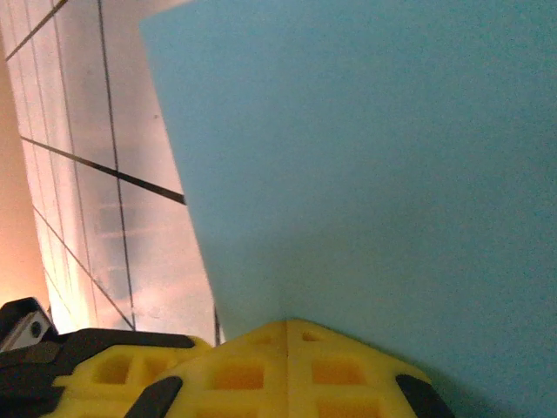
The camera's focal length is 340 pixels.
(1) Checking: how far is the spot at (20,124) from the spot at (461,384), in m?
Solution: 0.58 m
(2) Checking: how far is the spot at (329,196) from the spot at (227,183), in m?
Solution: 0.04 m
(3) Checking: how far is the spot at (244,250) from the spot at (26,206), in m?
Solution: 0.59 m
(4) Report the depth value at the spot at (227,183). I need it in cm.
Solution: 11 cm
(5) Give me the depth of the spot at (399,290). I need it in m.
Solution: 0.07 m
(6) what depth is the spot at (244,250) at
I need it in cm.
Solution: 11 cm
